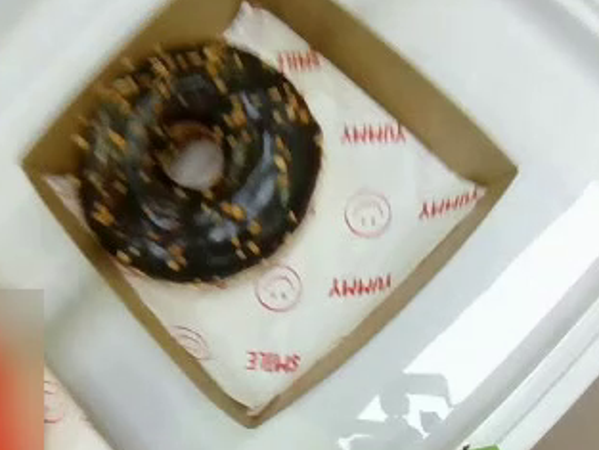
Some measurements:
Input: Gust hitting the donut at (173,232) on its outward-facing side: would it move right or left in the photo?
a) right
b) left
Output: a) right
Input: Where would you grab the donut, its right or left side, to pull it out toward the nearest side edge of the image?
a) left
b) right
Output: a) left
